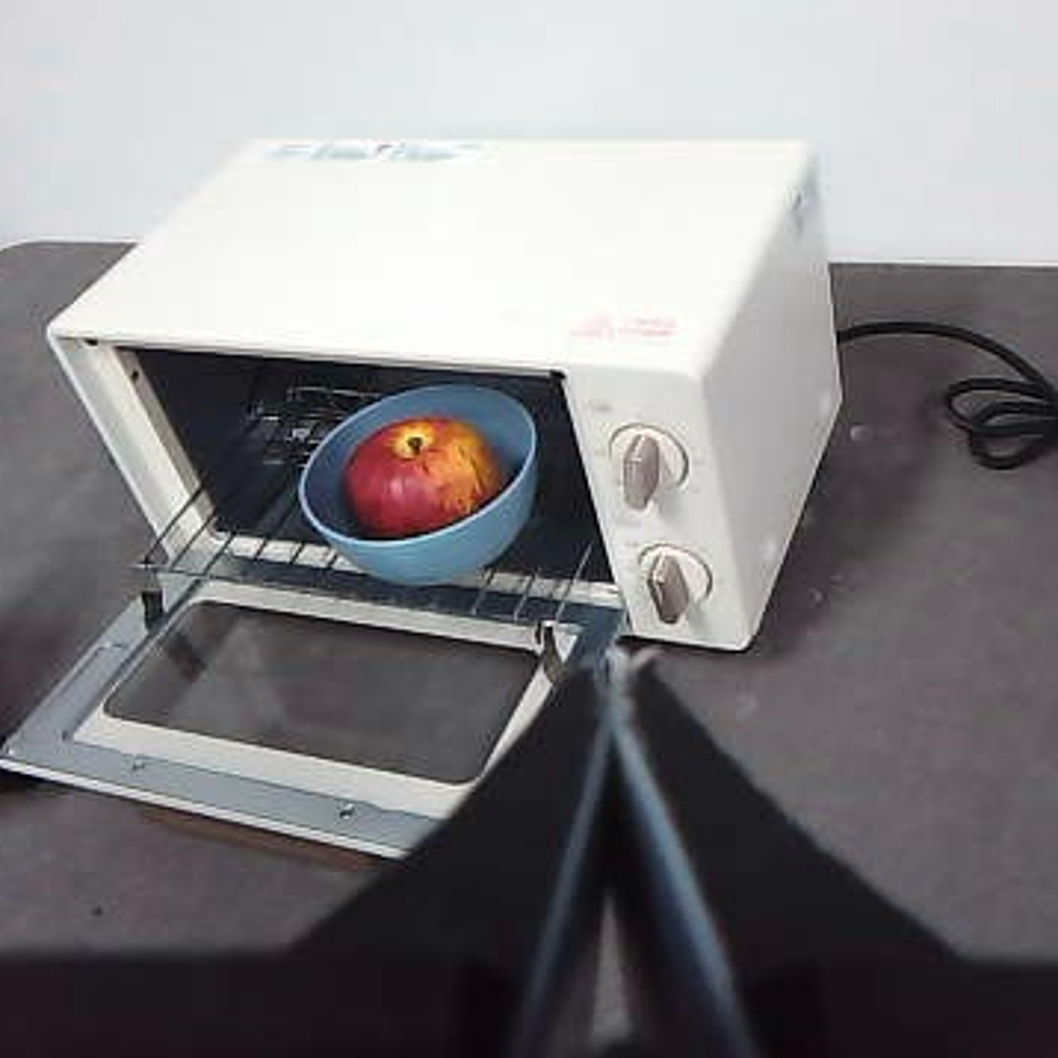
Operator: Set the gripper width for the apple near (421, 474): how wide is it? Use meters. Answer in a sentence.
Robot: From the image, the width of the apple near (421, 474) is estimated at 0.075 m.
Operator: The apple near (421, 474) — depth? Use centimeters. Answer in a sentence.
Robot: In camera coordinates, the apple near (421, 474) has a depth of 64.0 cm.
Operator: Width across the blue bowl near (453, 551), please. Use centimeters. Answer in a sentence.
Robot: The estimated width of the blue bowl near (453, 551) is 12.1 cm.
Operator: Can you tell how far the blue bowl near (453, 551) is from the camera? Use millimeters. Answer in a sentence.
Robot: The blue bowl near (453, 551) lies at roughly 623 mm from the camera.
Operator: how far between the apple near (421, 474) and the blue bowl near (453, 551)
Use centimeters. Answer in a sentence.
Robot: The distance of the apple near (421, 474) from the blue bowl near (453, 551) is about 4.3 cm.
